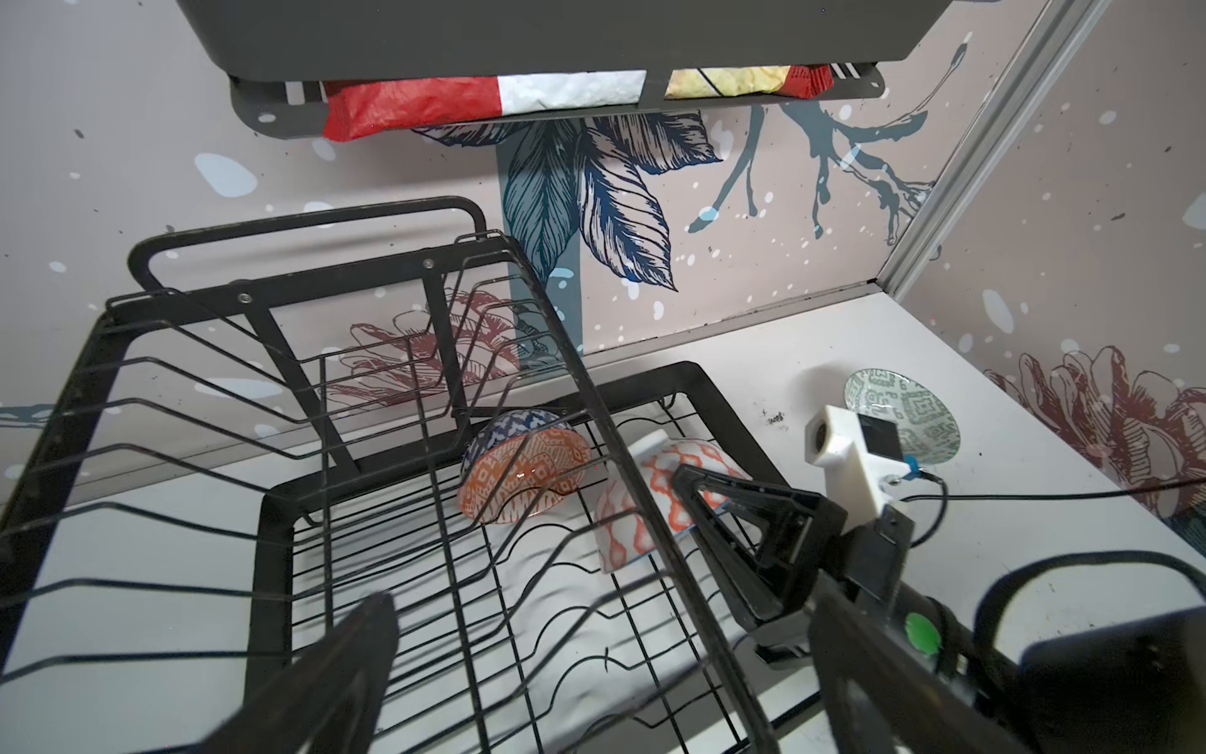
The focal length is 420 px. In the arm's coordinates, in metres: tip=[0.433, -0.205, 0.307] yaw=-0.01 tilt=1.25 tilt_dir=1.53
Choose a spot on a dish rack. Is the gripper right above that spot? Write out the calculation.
Dish rack: at (512, 658)
Where the gripper would land: (564, 751)
Gap right in the image: about -0.042 m
Gap up in the image: about 0.052 m
Image right, in the arm's axes = (cos(yaw), sin(yaw)) = (cos(-0.01), sin(-0.01)) = (1.000, -0.010)
Image up, in the arm's axes = (-sin(yaw), cos(yaw)) = (0.010, 1.000)
Move = gap right * image right + gap up * image up = -0.042 * (1.000, -0.010) + 0.052 * (0.010, 1.000) = (-0.041, 0.052) m
Target = tip + move = (0.433, -0.205) + (-0.041, 0.052) = (0.392, -0.153) m
Distance to move = sqrt((-0.041)^2 + 0.052^2) = 0.066 m
Lined up (within 0.02 m)? 0.066 >= 0.02, so no
